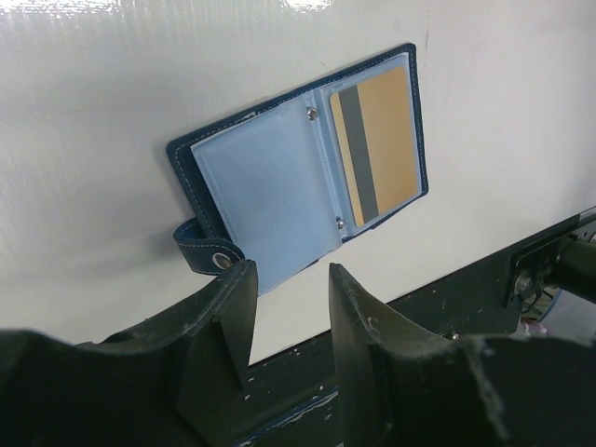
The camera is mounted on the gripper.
| closer to TCP (the thin tan credit card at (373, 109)/the card holder at (286, 179)) | the card holder |
